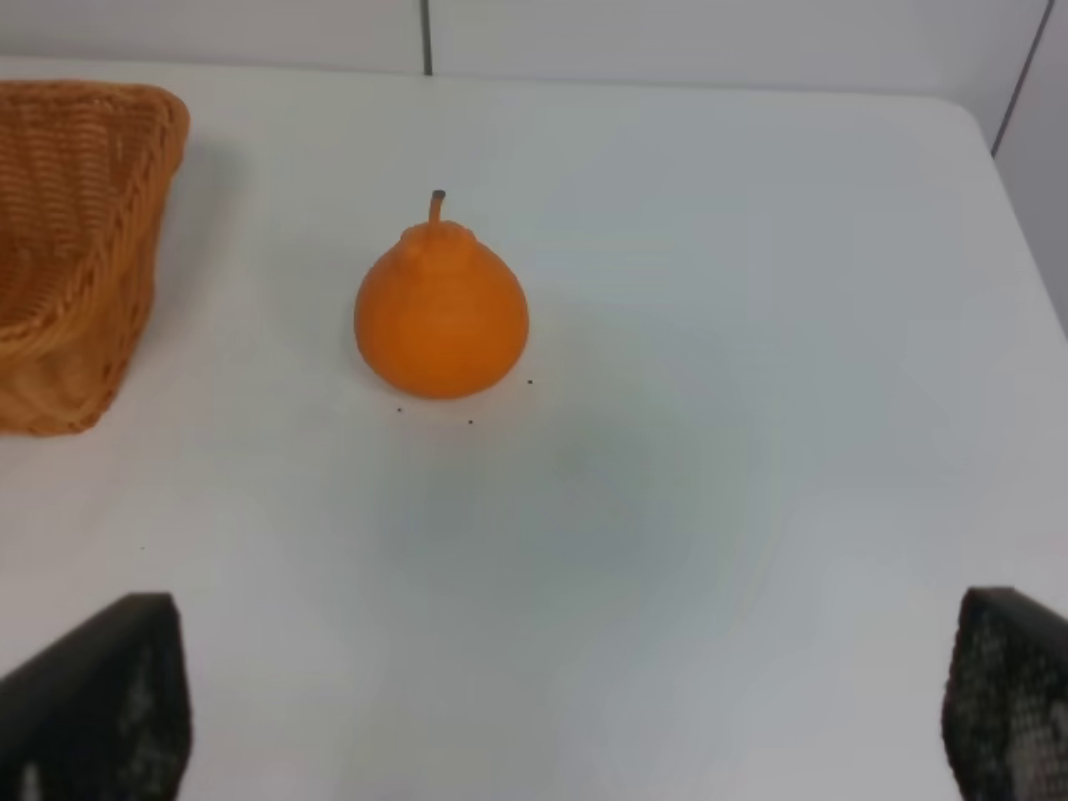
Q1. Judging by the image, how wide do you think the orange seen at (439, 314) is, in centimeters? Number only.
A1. 8.1

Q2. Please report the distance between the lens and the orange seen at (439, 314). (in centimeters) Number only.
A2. 46.6

